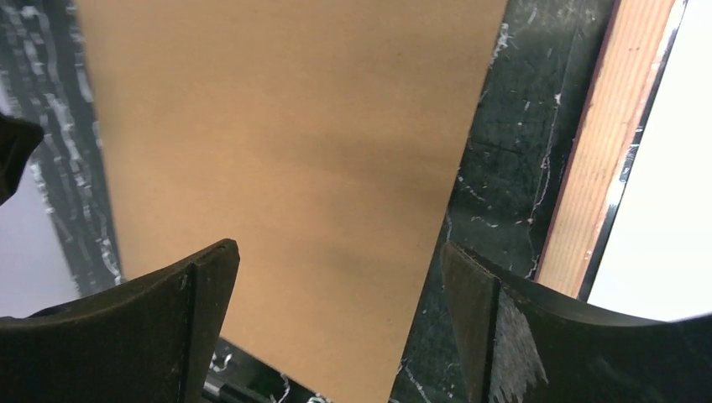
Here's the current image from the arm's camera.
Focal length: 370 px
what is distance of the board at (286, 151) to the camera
Approx. 9.2in
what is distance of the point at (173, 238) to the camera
Approx. 12.9in
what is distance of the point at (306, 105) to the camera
Approx. 8.4in
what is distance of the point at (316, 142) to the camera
Approx. 8.7in
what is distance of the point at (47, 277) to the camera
Approx. 19.1in
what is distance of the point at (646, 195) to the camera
Approx. 6.1in
